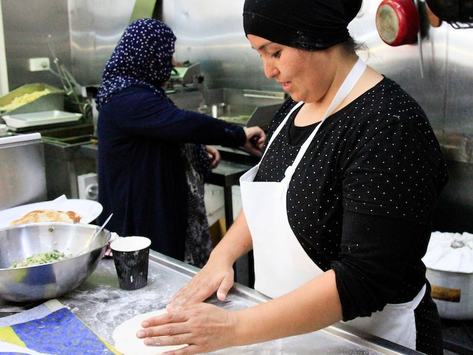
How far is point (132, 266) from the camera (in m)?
1.419
